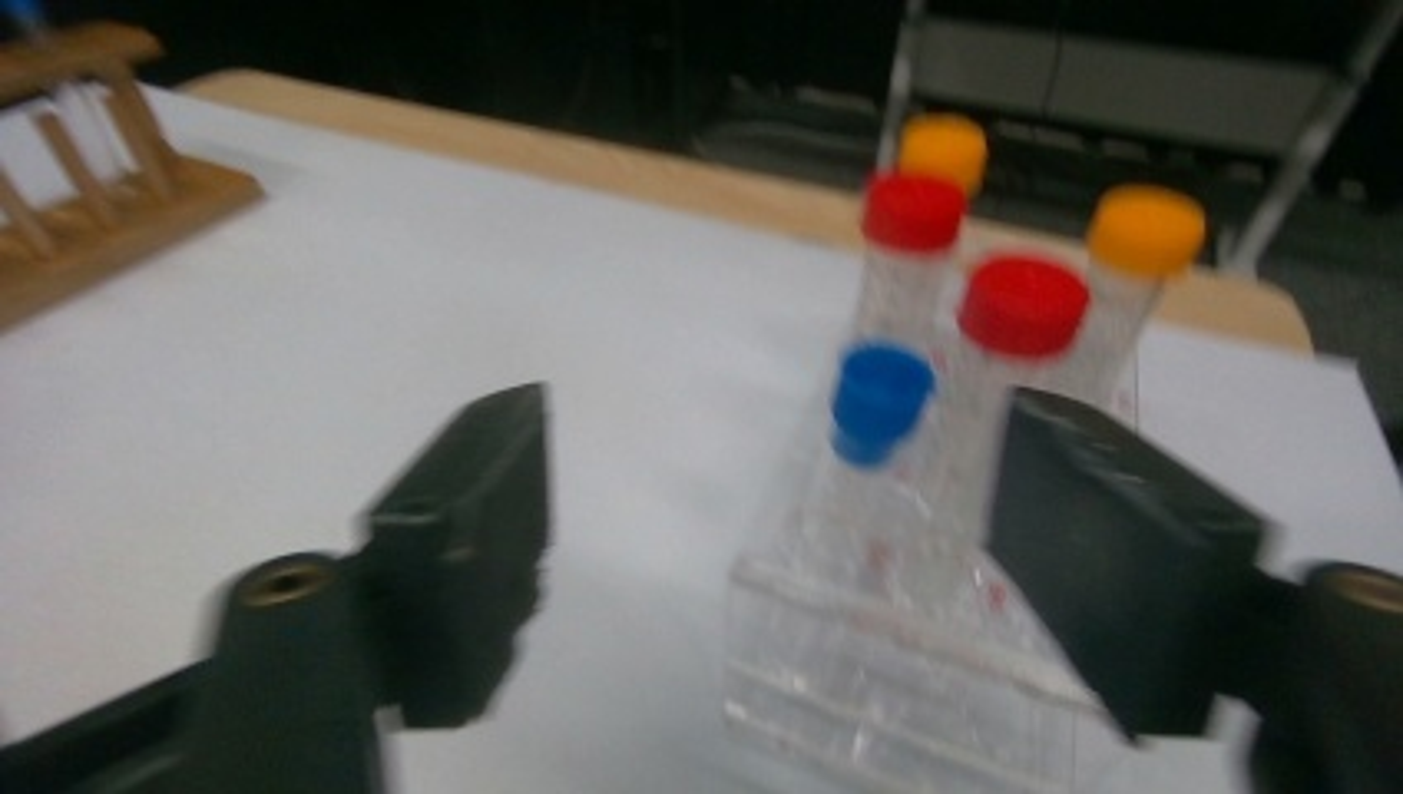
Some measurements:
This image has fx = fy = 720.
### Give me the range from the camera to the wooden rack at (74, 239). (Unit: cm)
The depth is 35 centimetres.

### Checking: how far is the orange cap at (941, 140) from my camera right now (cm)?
It's roughly 18 centimetres from the lens.

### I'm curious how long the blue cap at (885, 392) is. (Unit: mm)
Looks like 21 millimetres.

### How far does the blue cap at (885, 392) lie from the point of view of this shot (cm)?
Depth: 12 centimetres.

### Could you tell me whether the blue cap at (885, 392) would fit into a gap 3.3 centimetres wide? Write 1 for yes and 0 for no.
1

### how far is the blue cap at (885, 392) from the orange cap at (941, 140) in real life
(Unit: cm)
It comes to 10 centimetres.

